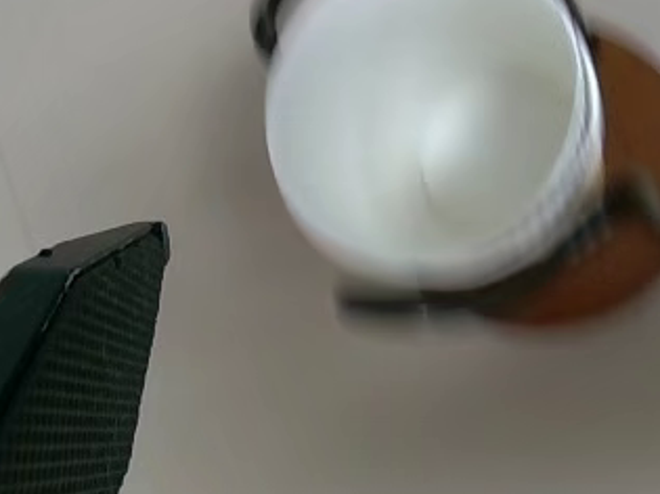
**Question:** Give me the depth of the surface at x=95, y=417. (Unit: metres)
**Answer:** Close to 0.079 m.

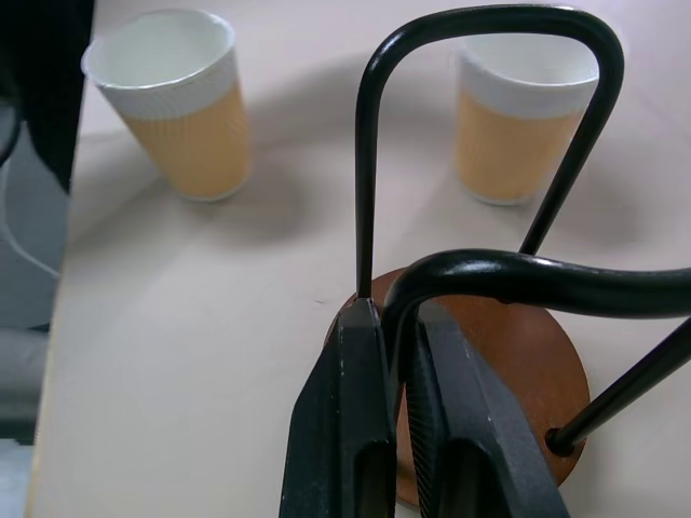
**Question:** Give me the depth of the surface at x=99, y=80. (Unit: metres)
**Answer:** Close to 0.198 m.

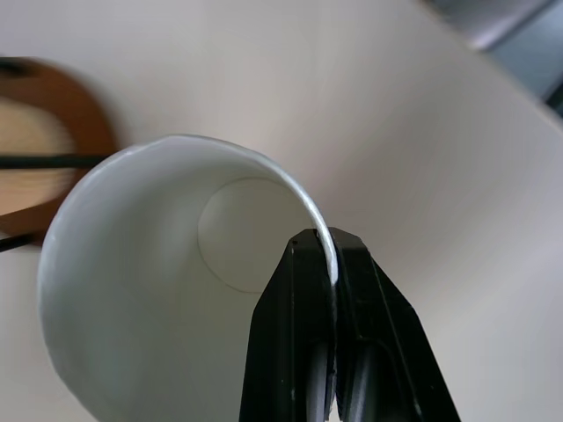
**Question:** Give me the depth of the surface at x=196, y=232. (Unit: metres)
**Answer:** Close to 0.157 m.

